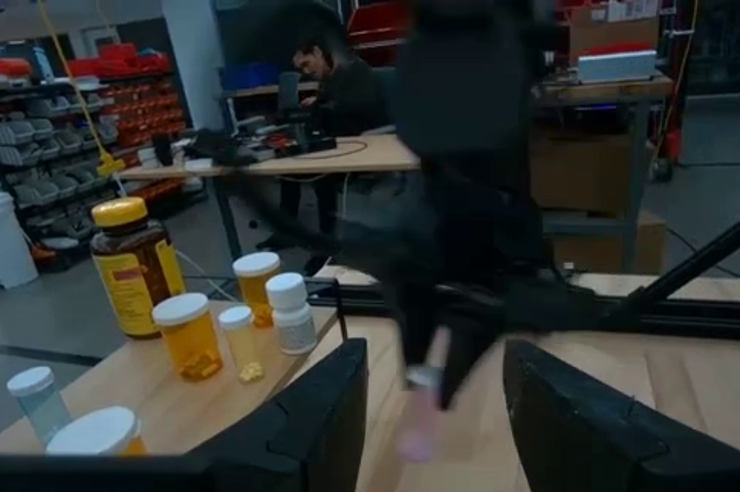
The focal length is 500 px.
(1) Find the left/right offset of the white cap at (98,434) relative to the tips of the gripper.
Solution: 17.9 cm to the left.
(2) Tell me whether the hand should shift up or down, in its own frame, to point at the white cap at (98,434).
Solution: Down.
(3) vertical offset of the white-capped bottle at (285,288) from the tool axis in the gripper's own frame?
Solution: 9.9 cm down.
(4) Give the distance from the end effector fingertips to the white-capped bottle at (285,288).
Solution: 34.2 cm.
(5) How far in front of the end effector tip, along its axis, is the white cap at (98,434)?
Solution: 13.1 cm.
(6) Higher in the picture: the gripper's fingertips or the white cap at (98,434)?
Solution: The gripper's fingertips.
